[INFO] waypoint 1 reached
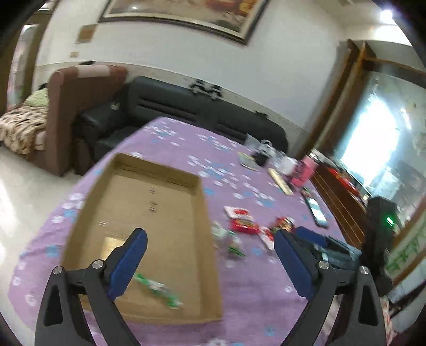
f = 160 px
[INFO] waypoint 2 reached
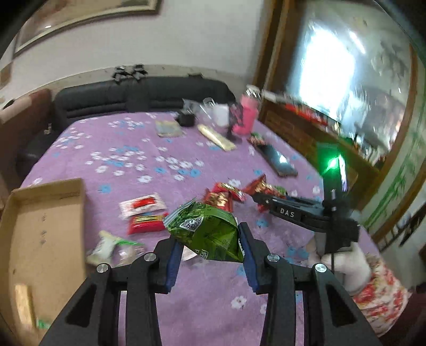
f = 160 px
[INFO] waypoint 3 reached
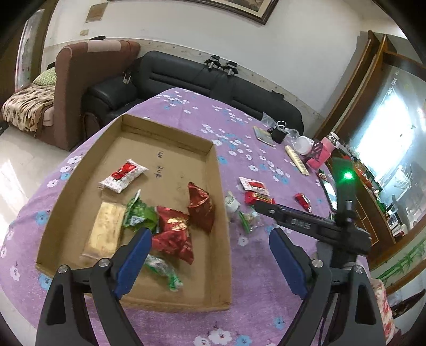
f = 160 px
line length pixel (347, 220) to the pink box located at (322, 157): 55.9 cm
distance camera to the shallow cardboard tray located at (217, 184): 26.4 cm
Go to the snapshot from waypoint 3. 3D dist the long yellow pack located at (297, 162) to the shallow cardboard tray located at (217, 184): 42.2 cm
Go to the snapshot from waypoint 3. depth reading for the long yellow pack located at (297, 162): 54.0 cm
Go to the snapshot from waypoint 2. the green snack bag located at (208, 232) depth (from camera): 9.9 cm
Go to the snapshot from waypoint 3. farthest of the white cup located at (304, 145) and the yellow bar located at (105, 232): The white cup
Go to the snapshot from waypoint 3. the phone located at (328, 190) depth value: 50.6 cm
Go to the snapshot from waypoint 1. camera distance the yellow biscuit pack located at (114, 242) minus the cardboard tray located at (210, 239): -6.0 cm
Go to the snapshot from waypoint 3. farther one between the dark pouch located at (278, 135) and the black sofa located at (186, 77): The black sofa
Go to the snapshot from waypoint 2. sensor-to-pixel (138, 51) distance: 106.8 cm
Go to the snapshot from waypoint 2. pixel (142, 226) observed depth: 21.8 cm
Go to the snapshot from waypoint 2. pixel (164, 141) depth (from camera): 45.4 cm
